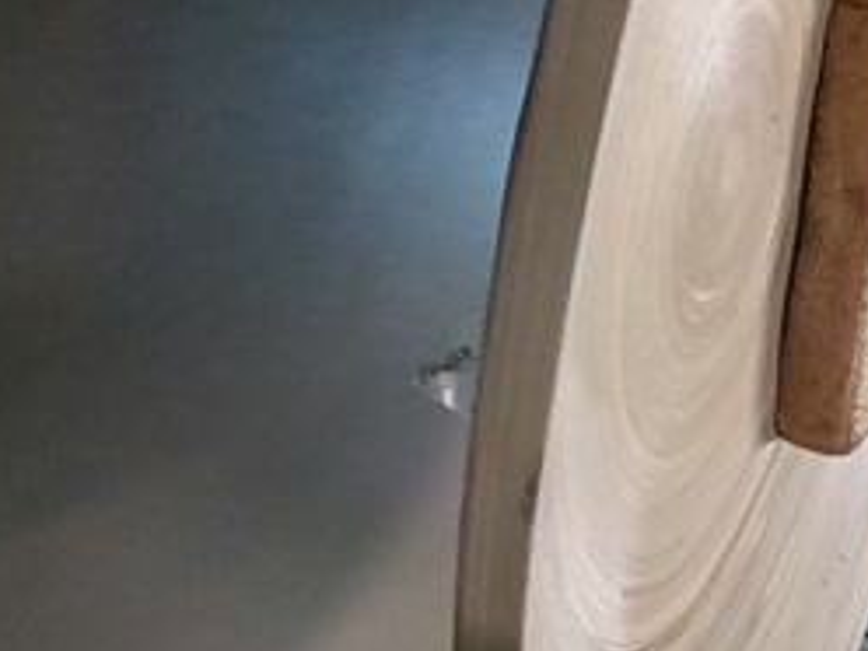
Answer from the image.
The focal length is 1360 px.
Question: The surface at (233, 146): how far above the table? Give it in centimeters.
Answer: 0.0 cm.

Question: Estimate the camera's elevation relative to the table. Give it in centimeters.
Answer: 12.5 cm.

